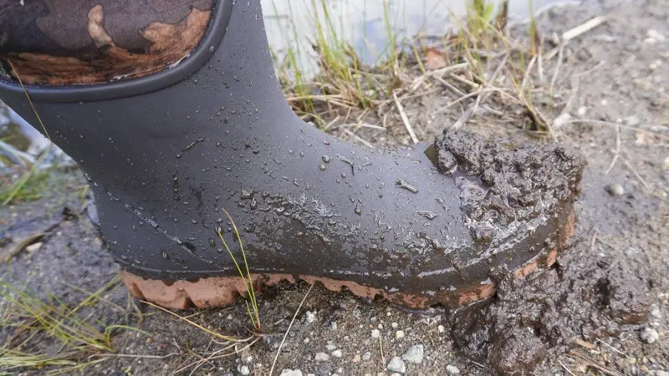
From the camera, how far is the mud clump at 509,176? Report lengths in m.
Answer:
0.54 metres
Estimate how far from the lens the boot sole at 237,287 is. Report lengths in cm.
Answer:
58 centimetres
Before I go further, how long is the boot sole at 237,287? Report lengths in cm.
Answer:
30 centimetres
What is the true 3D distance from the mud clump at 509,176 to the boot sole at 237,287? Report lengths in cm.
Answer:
20 centimetres
